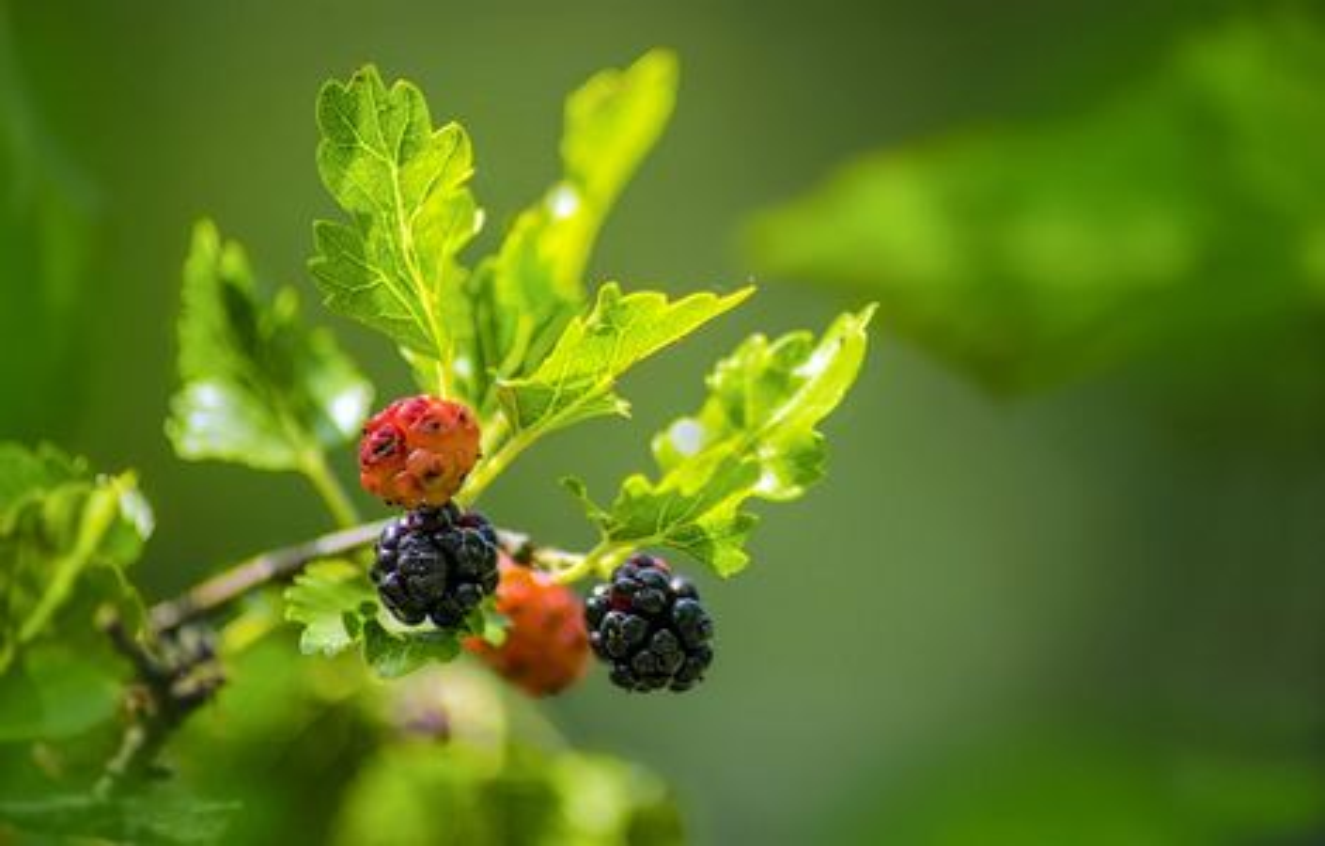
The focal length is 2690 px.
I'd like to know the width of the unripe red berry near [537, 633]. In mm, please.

12 millimeters

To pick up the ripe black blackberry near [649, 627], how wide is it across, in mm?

12 millimeters

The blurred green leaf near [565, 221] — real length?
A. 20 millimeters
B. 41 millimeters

B. 41 millimeters

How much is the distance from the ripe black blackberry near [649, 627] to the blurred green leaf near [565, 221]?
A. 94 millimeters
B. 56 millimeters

B. 56 millimeters

